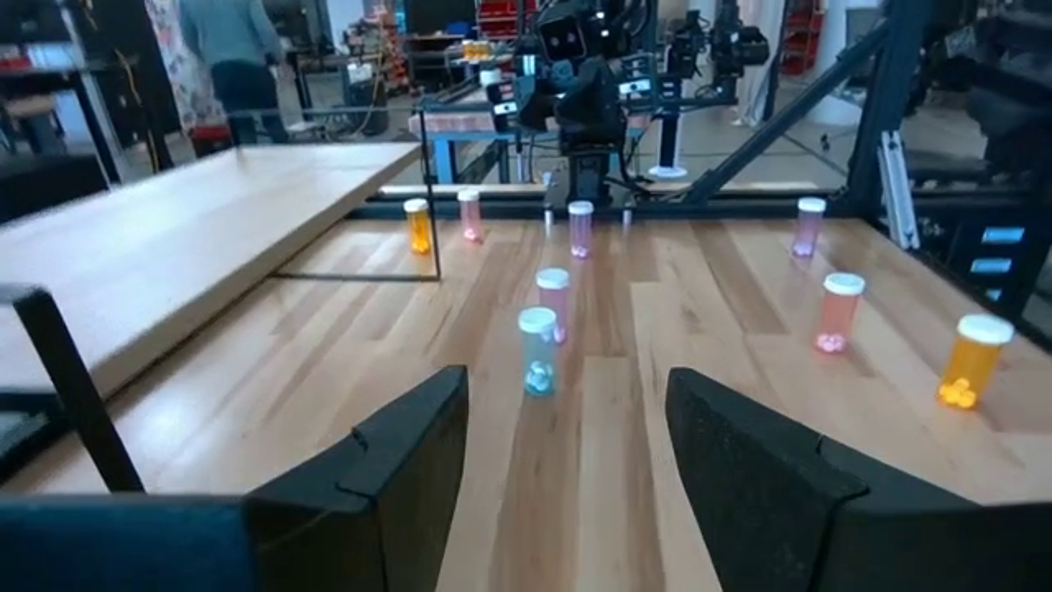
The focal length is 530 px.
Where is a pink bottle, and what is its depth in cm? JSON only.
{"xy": [812, 206], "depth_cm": 57.9}
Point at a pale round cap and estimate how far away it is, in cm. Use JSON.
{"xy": [988, 329], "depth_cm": 33.7}
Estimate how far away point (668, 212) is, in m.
0.736
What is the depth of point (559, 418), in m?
0.373
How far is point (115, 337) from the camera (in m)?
0.196
